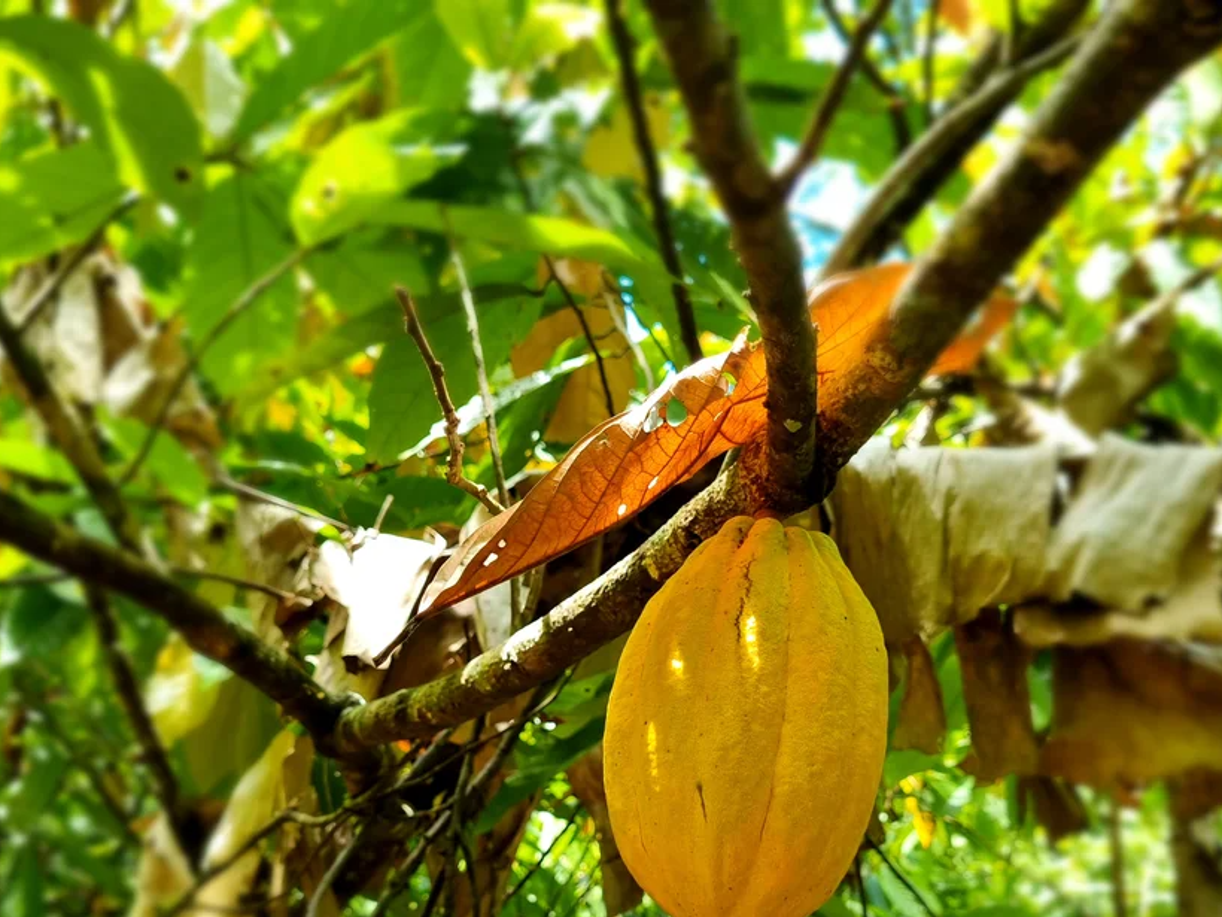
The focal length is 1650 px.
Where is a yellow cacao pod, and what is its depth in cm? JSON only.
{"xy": [747, 732], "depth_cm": 65.7}
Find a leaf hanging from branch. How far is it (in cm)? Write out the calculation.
Location: (677, 439)
Opposite edges: (425, 594), (1009, 298)
Apparent size = √((1009 − 425)² + (594 − 298)²) = 655 px
Physical size ≈ 25.7 cm
Depth = focal length × physical size / apparent size = 1650 × 25.7 / 655 = 64.7 cm
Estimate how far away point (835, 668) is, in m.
0.661
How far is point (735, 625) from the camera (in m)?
0.655
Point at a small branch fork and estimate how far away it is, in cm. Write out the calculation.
Location: (444, 406)
Opposite edges: (400, 285), (485, 510)
Apparent size = √((485 − 400)² + (510 − 285)²) = 241 px
Physical size ≈ 9.8 cm
Depth = focal length × physical size / apparent size = 1650 × 9.8 / 241 = 67.1 cm
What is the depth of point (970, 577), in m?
0.835
